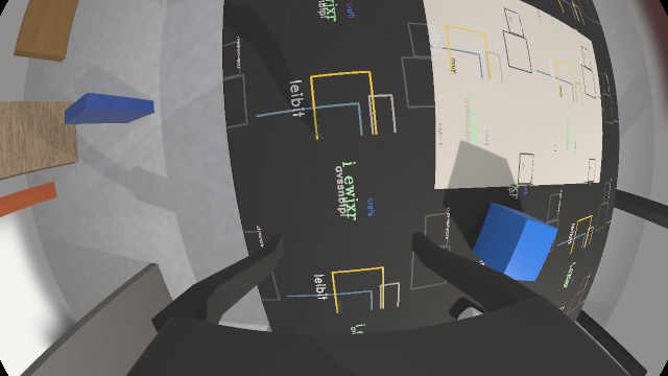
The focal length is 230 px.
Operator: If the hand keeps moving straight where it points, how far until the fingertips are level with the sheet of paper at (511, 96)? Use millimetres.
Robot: Approx. 58 millimetres
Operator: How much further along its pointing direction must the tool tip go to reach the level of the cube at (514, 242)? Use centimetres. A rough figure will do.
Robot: Approx. 1 centimetre
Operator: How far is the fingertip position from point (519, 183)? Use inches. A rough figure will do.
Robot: Approx. 7 inches
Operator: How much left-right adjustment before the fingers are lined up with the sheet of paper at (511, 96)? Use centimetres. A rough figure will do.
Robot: 16 centimetres to the right
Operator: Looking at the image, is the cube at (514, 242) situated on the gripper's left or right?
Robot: Right
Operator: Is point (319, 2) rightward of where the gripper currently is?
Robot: No
